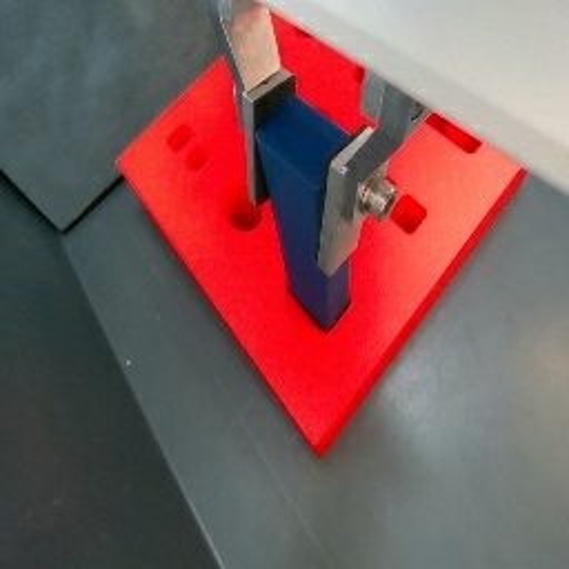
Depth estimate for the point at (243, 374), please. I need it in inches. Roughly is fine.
10 in
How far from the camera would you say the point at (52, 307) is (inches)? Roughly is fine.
10 in
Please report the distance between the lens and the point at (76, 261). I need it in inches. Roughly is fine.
12 in
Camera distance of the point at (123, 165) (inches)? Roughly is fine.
11 in
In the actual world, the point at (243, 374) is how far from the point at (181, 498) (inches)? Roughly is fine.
3 in
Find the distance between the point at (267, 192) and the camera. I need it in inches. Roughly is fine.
6 in
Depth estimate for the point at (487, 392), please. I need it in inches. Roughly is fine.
9 in
